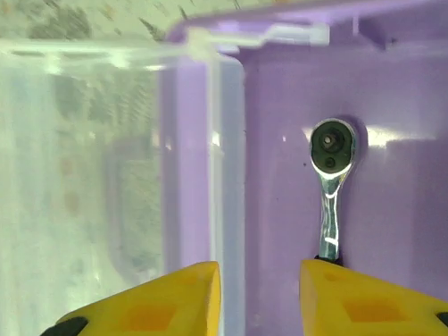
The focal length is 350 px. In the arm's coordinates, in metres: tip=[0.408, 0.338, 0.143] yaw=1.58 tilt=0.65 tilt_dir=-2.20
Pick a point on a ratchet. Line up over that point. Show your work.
Ratchet: at (333, 152)
Going straight down, the gripper lands at: (372, 193)
Offset right in the picture ≈ -0.017 m
Offset up in the picture ≈ 0.024 m
Picture right, in the arm's axes = (cos(yaw), sin(yaw)) = (cos(1.58), sin(1.58)) = (-0.009, 1.000)
Picture up, in the arm's axes = (-sin(yaw), cos(yaw)) = (-1.000, -0.009)
Move = offset right × picture right + offset up × picture up = -0.017 × (-0.009, 1.000) + 0.024 × (-1.000, -0.009) = (-0.024, -0.017) m
New position = tip + move = (0.408, 0.338) + (-0.024, -0.017) = (0.384, 0.321) m
Distance to move = √((-0.024)² + (-0.017)²) = 0.029 m
Lined up before moving (within 0.02 m)? 0.029 ≥ 0.02, so no
